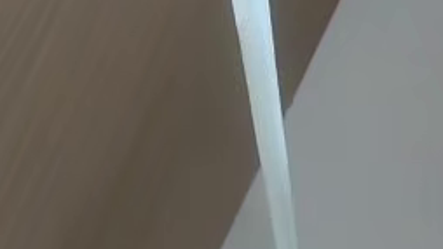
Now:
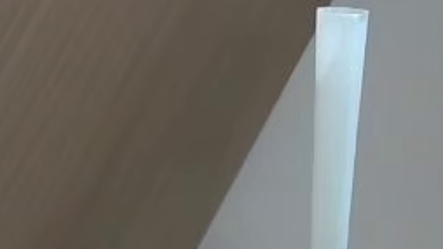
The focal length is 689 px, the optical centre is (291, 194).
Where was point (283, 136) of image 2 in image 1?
[306, 117]
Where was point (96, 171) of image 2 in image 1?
[126, 155]
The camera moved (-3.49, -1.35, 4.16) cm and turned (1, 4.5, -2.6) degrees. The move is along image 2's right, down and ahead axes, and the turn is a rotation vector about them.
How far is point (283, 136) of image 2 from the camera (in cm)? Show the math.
Match in image 1: (306, 117)
Lens distortion: small
With the camera's turn undone = (306, 117) rotated by (-1, -4.5, 2.6) degrees = (255, 129)
Shift in x = 255 - 283 = -28 px
Pixels from centre = 255 - 291 = -36 px
Depth = (focal length * move right - pixels from centre * move ahead) / shift = (689 * (-3.49) - (-36) * 4.16) / (-28) = (-2404.61 - (-149.76)) / (-28) = -2254.85 / (-28) = 80.5 cm
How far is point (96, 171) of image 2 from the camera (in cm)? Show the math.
Match in image 1: (126, 155)
Lens distortion: small
With the camera's turn undone = (126, 155) rotated by (-1, -4.5, 2.6) degrees = (69, 157)
Shift in x = 69 - 96 = -27 px
Pixels from centre = 69 - 291 = -222 px
Depth = (focal length * move right - pixels from centre * move ahead) / shift = (689 * (-3.49) - (-222) * 4.16) / (-27) = (-2404.61 - (-923.52)) / (-27) = -1481.09 / (-27) = 54.9 cm
